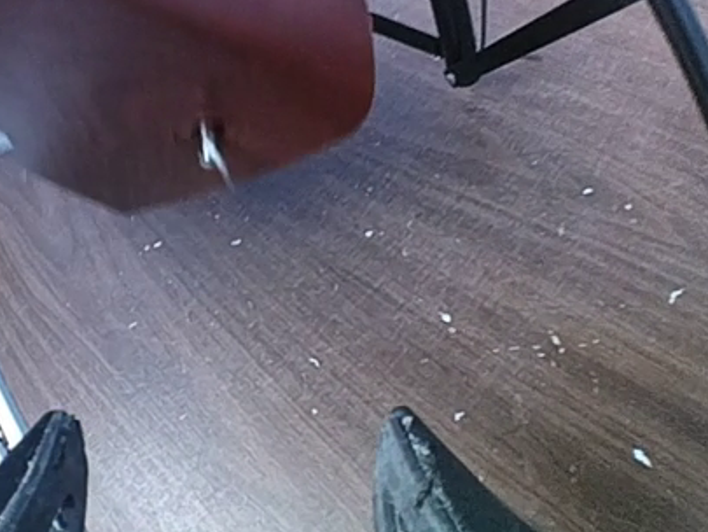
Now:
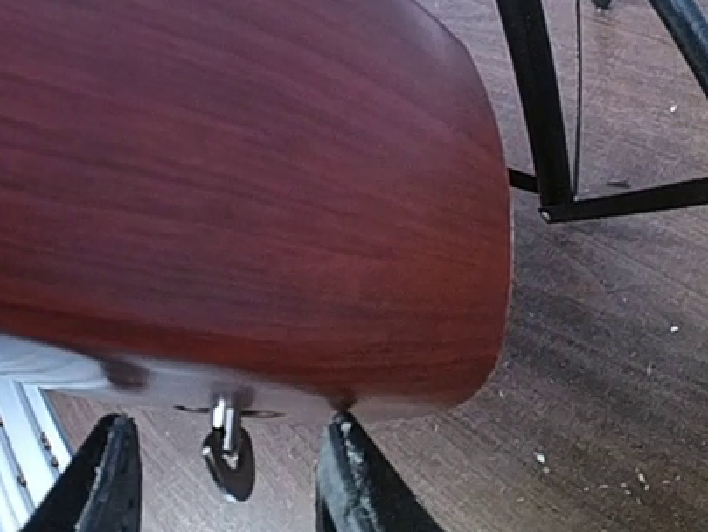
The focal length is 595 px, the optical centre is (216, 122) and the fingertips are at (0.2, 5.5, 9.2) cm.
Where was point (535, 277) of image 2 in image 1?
[442, 141]
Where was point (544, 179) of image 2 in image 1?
[446, 36]
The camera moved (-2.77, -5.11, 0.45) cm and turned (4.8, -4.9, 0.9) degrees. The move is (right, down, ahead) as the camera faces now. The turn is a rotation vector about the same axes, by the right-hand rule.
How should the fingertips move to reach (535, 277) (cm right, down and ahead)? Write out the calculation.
In image 1: (442, 141)
Lens distortion: too large to triangulate
Depth ≈ 28.2 cm
Right of the camera ≈ 17.3 cm
Down from the camera ≈ 8.4 cm
From the fingertips = (right, down, depth) - fingertips = (17.3, 8.4, 28.2) - (0.2, 5.5, 9.2) = (17.1, 2.9, 19.0) cm
If I closed now, would that point be between the fingertips? no
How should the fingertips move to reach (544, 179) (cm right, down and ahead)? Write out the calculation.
In image 1: (446, 36)
Lens distortion: too large to triangulate
Depth ≈ 26.8 cm
Right of the camera ≈ 16.6 cm
Down from the camera ≈ 2.9 cm
From the fingertips = (right, down, depth) - fingertips = (16.6, 2.9, 26.8) - (0.2, 5.5, 9.2) = (16.4, -2.6, 17.6) cm
If I closed now, would that point be between the fingertips? no
